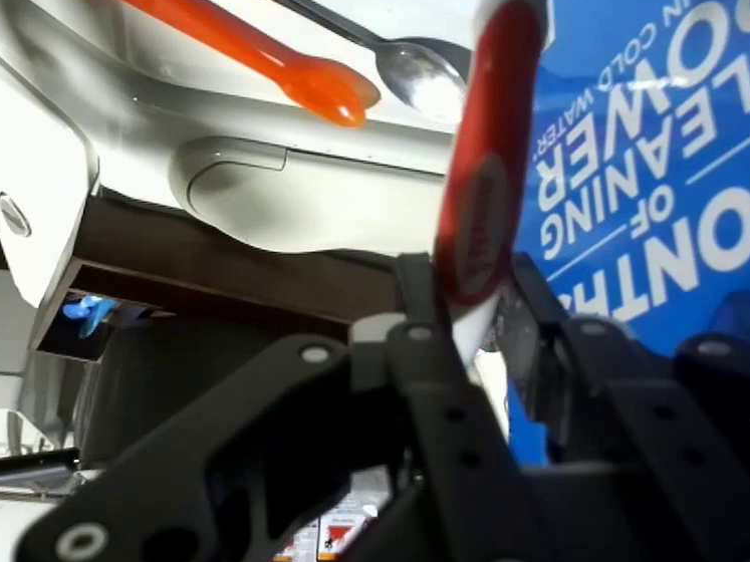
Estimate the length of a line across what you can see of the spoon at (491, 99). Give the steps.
True size ≈ 1.2 cm
Endpoints: (468, 95), (531, 106)
Size in pixels = √((531 − 468)² + (106 − 95)²) = 64 px
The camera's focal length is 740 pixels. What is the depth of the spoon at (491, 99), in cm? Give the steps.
Depth = focal length × true size ÷ size in pixels = 740 × 1.2 ÷ 64 = 13.9 cm
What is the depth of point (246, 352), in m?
0.589
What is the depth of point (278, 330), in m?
0.612
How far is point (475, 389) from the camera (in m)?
0.104
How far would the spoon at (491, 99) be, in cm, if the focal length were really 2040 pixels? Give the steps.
Depth = focal length × true size ÷ size in pixels = 2040 × 1.2 ÷ 64 = 38.2 cm
